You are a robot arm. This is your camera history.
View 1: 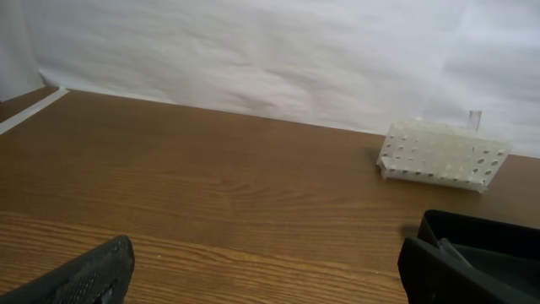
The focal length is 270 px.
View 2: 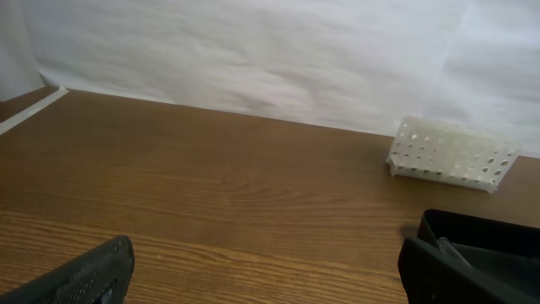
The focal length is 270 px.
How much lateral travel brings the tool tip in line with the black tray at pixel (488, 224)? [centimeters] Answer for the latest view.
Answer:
right: 26.6 centimetres
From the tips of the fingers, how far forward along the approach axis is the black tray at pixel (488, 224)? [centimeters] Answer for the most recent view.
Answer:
20.7 centimetres
